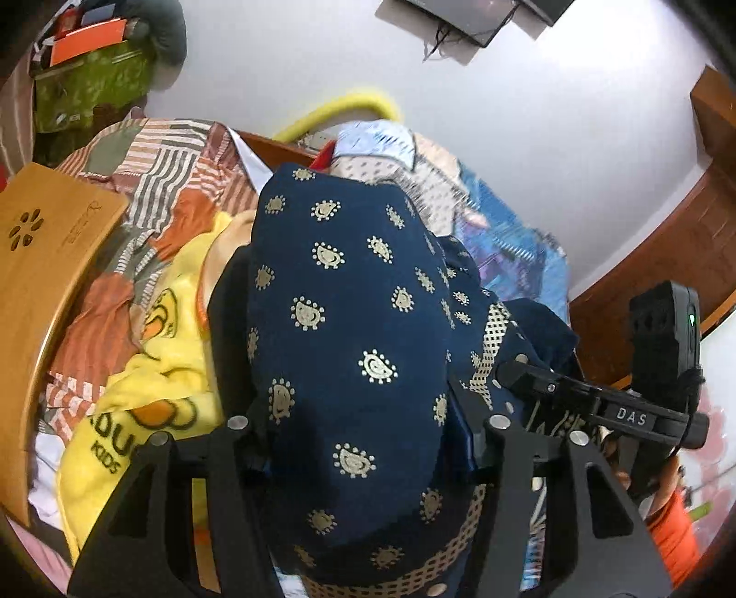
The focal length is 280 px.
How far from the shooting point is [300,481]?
6.8cm

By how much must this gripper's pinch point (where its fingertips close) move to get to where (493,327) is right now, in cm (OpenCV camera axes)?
(8.3, -1.4, 4.5)

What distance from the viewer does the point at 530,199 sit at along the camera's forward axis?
131.7 cm

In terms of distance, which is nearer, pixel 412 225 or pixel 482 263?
pixel 412 225

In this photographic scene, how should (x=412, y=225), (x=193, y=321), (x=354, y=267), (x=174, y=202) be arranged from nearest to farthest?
(x=354, y=267) < (x=412, y=225) < (x=193, y=321) < (x=174, y=202)

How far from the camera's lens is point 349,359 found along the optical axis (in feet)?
0.262

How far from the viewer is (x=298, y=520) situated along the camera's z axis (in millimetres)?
66

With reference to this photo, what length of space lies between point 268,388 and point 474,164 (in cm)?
138.8

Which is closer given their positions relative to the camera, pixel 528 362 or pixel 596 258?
pixel 528 362

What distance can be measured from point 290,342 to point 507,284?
0.428m

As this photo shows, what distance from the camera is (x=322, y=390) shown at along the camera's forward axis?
7.5 centimetres

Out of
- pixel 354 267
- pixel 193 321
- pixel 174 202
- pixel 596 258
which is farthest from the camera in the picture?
pixel 596 258

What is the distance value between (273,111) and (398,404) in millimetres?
1244

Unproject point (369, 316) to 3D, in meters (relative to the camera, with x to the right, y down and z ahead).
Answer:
(0.000, 0.006, 0.087)

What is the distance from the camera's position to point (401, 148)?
375mm

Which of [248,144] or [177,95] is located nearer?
[248,144]

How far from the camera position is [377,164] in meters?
0.344

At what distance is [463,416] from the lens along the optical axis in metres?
0.080

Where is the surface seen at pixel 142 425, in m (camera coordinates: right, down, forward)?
(-0.151, 0.086, 0.128)

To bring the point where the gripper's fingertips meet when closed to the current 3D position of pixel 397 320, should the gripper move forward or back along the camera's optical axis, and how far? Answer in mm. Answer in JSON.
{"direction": "back", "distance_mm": 40}

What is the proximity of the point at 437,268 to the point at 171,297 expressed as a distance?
28.8 cm

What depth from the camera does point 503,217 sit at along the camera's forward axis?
0.560m

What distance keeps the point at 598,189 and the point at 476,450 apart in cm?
187.2

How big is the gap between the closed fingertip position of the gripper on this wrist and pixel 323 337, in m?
0.055

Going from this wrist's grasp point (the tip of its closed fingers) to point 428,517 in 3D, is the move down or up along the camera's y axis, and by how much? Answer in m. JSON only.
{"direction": "down", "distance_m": 0.035}

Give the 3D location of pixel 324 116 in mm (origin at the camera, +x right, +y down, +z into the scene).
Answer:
(-180, -726, 963)

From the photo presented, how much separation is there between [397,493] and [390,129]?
1.483 feet
